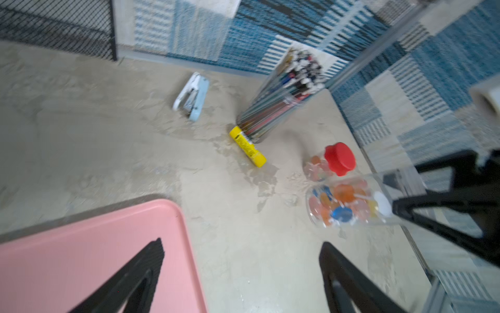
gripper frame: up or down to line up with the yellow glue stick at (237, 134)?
Down

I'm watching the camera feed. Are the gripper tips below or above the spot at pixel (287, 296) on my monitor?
Above

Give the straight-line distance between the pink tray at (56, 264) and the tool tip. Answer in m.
0.227 meters

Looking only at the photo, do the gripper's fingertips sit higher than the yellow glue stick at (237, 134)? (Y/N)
N

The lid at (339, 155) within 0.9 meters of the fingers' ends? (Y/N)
Y

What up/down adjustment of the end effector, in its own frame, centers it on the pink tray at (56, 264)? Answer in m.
Down by 0.097 meters

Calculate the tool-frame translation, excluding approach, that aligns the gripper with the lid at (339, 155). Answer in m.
Right by 0.212 meters, down by 0.091 meters

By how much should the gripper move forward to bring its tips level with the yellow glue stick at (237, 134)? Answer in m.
0.282 meters

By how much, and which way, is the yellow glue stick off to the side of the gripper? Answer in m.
Left by 0.010 meters

